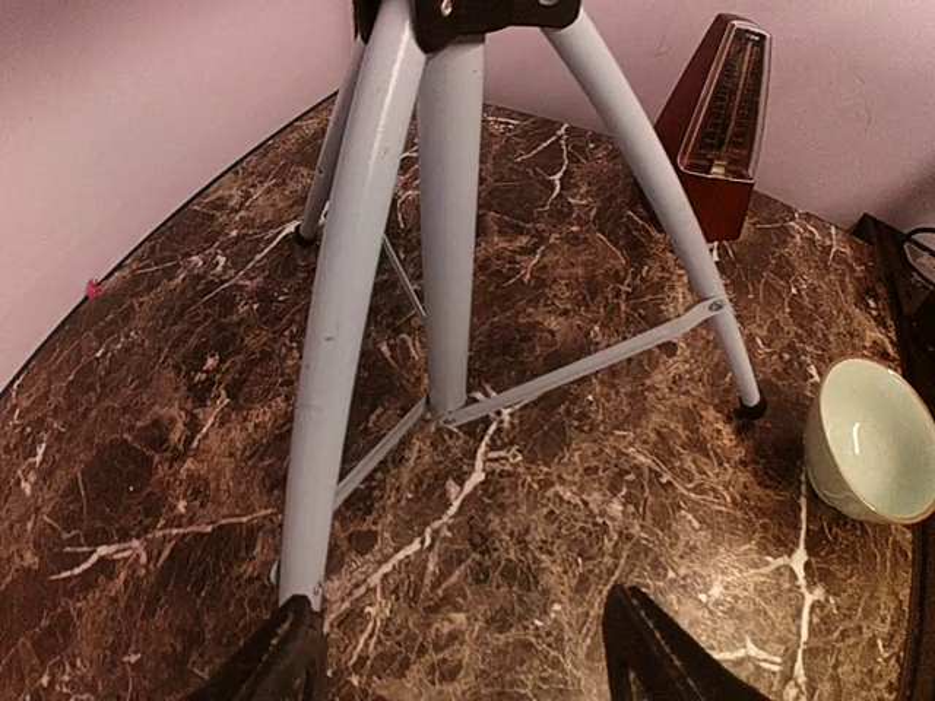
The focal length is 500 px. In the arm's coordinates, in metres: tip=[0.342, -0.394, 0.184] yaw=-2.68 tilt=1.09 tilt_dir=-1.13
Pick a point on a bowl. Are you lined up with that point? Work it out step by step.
Bowl: pixel (875, 443)
Where the gripper would land if lowered vertically: (457, 662)
Error right in the image ≈ 0.296 m
Error up in the image ≈ 0.096 m
Image right, in the arm's axes = (cos(yaw), sin(yaw)) = (cos(-2.68), sin(-2.68)) = (-0.895, -0.445)
Image up, in the arm's axes = (-sin(yaw), cos(yaw)) = (0.445, -0.895)
Move = error right · image right + error up · image up = 0.296 · (-0.895, -0.445) + 0.096 · (0.445, -0.895) = (-0.222, -0.218) m
Target = tip + move = (0.342, -0.394) + (-0.222, -0.218) = (0.120, -0.612) m
Length of the move = √((-0.222)² + (-0.218)²) = 0.311 m
Lined up (within 0.02 m)? 0.311 ≥ 0.02, so no
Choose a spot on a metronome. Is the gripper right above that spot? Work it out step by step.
Metronome: pixel (719, 132)
Where the gripper would land if lowered vertically: (457, 662)
Error right in the image ≈ 0.224 m
Error up in the image ≈ 0.350 m
Image right, in the arm's axes = (cos(yaw), sin(yaw)) = (cos(-2.68), sin(-2.68)) = (-0.895, -0.445)
Image up, in the arm's axes = (-sin(yaw), cos(yaw)) = (0.445, -0.895)
Move = error right · image right + error up · image up = 0.224 · (-0.895, -0.445) + 0.350 · (0.445, -0.895) = (-0.045, -0.413) m
Target = tip + move = (0.342, -0.394) + (-0.045, -0.413) = (0.297, -0.807) m
Length of the move = √((-0.045)² + (-0.413)²) = 0.415 m
Lined up (within 0.02 m)? 0.415 ≥ 0.02, so no
